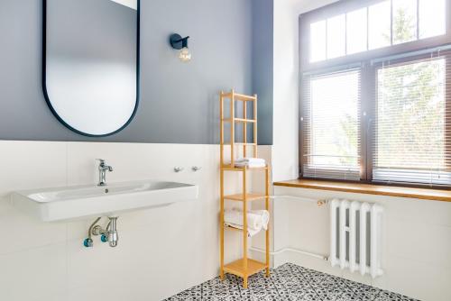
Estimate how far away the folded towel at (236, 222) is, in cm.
249.6
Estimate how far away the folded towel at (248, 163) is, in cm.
250.8
